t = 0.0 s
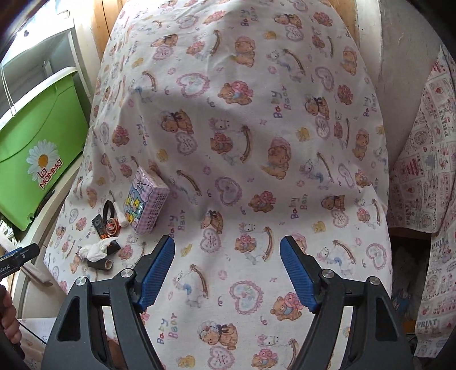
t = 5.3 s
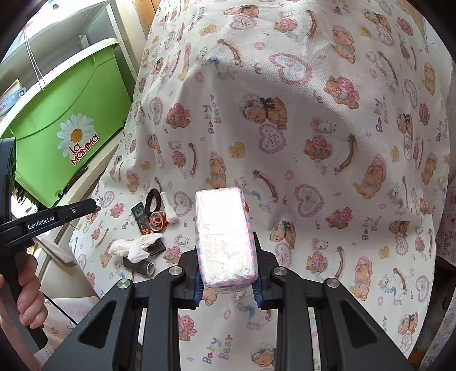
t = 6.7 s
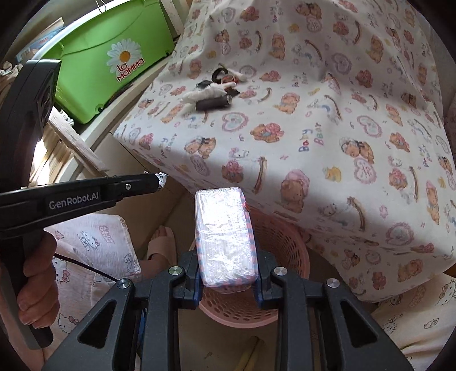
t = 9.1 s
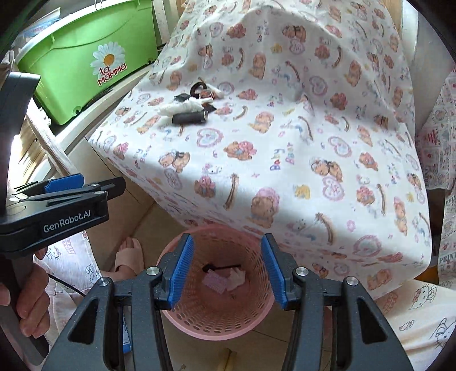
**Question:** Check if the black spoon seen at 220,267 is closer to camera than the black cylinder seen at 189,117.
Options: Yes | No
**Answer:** No

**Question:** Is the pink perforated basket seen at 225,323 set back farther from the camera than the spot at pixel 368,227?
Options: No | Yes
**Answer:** Yes

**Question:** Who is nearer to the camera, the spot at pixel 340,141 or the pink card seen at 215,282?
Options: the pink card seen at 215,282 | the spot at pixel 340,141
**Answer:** the spot at pixel 340,141

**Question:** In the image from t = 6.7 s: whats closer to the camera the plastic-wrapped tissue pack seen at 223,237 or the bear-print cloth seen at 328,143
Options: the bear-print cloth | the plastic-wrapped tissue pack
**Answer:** the plastic-wrapped tissue pack

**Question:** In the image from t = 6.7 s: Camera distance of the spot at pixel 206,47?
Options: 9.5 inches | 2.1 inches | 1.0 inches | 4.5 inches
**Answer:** 9.5 inches

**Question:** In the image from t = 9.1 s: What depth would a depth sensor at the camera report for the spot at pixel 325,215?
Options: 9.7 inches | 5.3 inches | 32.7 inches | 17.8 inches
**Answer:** 5.3 inches

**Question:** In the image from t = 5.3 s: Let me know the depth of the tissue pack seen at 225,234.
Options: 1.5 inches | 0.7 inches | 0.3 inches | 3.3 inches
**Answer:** 3.3 inches

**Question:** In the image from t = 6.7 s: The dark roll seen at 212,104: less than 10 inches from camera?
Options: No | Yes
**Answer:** Yes

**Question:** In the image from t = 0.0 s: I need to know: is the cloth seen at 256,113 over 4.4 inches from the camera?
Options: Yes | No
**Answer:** Yes

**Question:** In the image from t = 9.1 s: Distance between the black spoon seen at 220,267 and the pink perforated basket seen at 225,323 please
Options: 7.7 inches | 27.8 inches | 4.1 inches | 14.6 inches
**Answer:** 7.7 inches

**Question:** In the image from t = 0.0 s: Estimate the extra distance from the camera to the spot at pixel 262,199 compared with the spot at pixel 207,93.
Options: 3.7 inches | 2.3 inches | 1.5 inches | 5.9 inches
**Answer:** 2.3 inches

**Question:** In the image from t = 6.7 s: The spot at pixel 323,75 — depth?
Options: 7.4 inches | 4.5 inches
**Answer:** 7.4 inches

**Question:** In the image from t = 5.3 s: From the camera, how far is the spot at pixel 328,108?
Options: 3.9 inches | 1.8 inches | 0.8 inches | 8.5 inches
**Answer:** 3.9 inches

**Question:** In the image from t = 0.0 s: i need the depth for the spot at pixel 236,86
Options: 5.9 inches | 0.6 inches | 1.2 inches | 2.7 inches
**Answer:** 5.9 inches

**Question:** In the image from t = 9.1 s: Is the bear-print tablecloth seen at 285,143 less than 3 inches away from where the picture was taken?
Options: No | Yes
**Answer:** No

